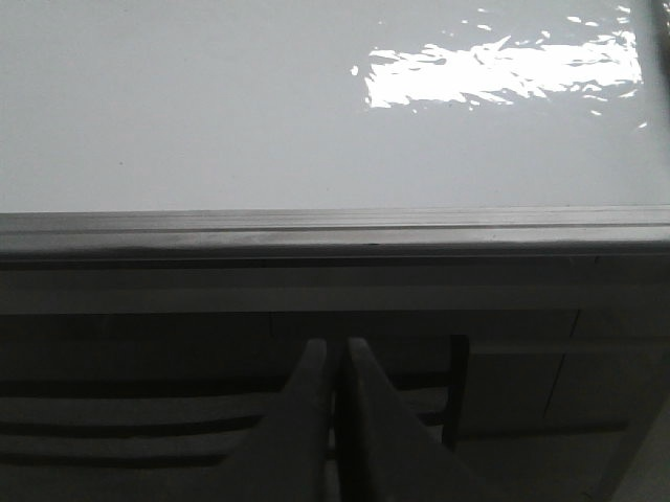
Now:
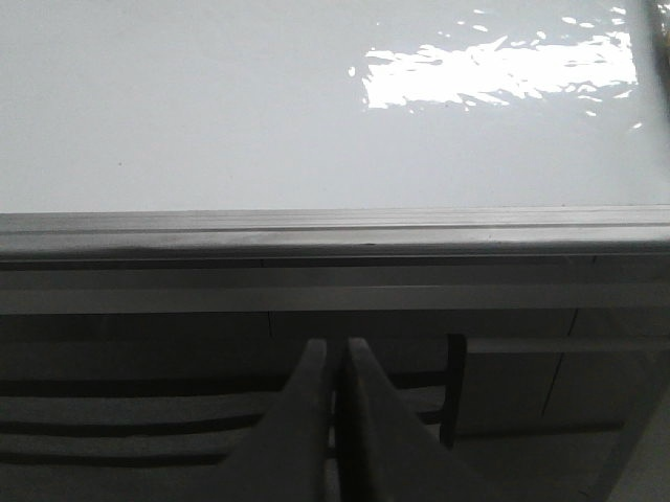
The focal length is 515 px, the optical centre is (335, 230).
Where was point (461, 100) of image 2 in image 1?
[464, 100]
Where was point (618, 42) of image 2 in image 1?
[623, 41]
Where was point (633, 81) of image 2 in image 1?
[639, 80]
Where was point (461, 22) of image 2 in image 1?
[465, 21]
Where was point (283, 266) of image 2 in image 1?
[285, 266]
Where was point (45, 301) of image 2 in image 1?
[45, 301]
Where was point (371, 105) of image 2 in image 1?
[373, 104]
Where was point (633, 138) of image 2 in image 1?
[639, 138]
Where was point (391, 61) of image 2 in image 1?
[394, 60]
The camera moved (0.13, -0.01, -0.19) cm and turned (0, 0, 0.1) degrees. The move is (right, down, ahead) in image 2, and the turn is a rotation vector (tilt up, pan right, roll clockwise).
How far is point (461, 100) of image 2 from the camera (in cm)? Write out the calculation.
In image 1: (464, 100)
Lens distortion: small
With the camera's turn undone = (464, 100) rotated by (0, 0, -0.1) degrees = (464, 100)
Parallax in x = 464 - 461 = 3 px, too small to triangulate
Estimated depth: about 25.2 cm
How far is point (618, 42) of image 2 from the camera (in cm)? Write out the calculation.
In image 1: (623, 41)
Lens distortion: small
With the camera's turn undone = (623, 41) rotated by (0, 0, -0.1) degrees = (623, 40)
Parallax in x = 623 - 618 = 5 px, too small to triangulate
Estimated depth: about 25.4 cm
